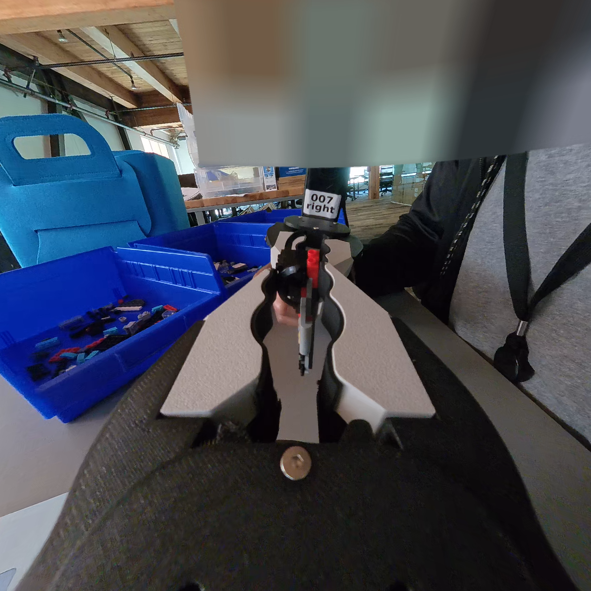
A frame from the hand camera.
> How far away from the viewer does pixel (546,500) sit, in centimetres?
~14.7 cm
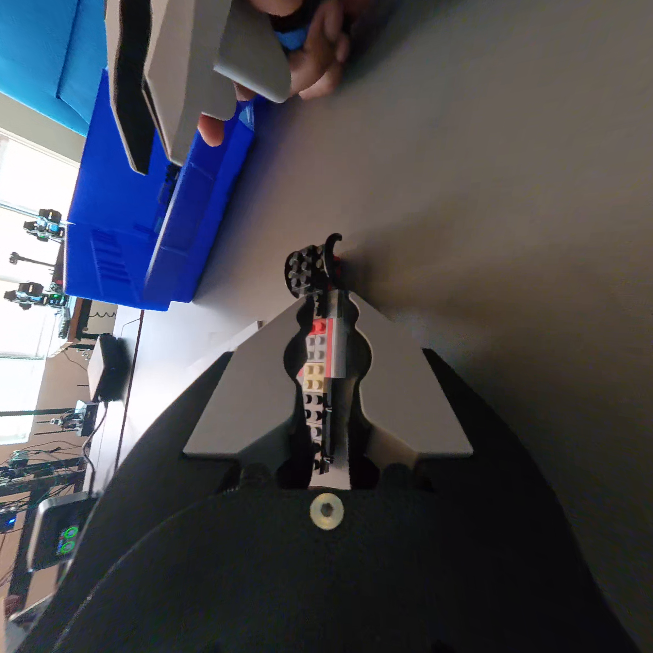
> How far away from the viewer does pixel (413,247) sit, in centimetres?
~13.7 cm
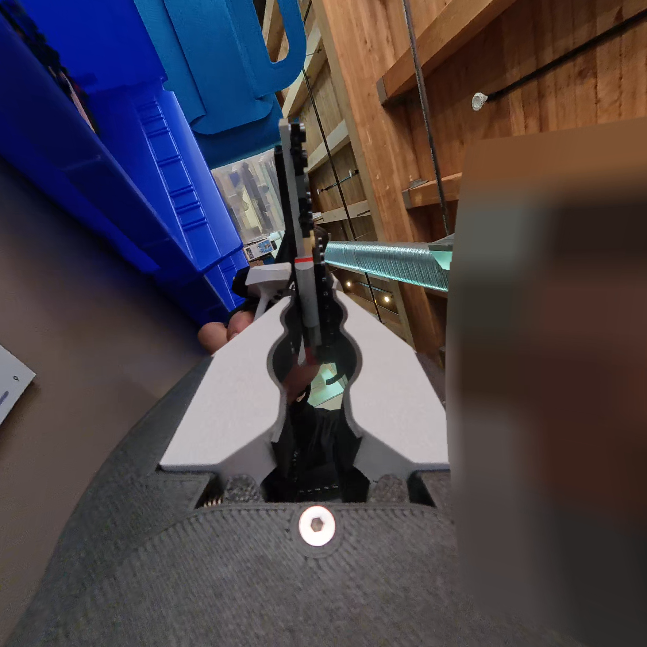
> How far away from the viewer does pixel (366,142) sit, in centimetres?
~365.2 cm
